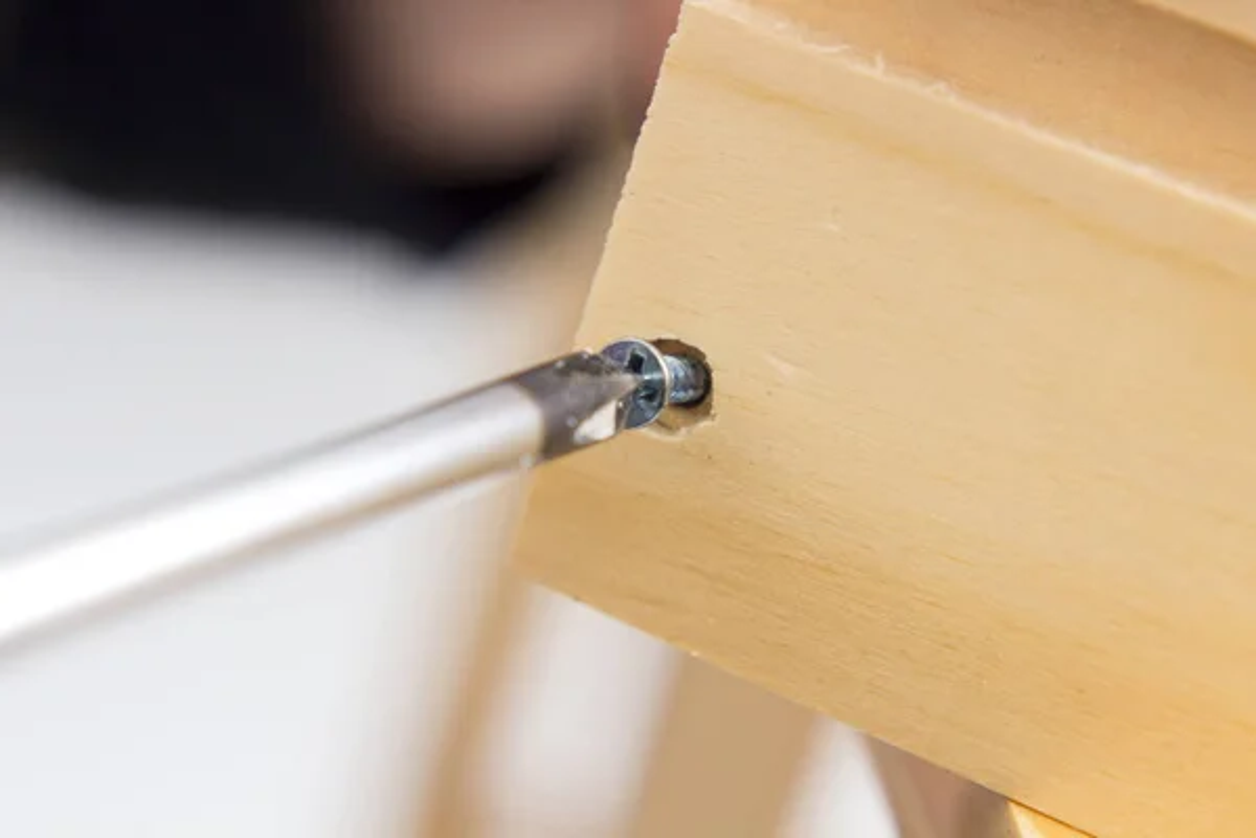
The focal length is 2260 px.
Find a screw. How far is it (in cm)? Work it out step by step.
Position in the image: (656, 380)
Opposite edges: (601, 353), (704, 397)
Size in pixels = sqrt((704 - 601)**2 + (397 - 353)**2) = 112 px
True size ~ 1.0 cm
Distance from the camera = focal length * true size / size in pixels = 2260 * 1.0 / 112 = 20.2 cm
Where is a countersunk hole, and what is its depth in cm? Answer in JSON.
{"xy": [685, 411], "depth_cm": 21.3}
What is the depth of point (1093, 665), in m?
0.21
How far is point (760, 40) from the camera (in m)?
0.20
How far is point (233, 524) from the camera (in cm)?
17.2
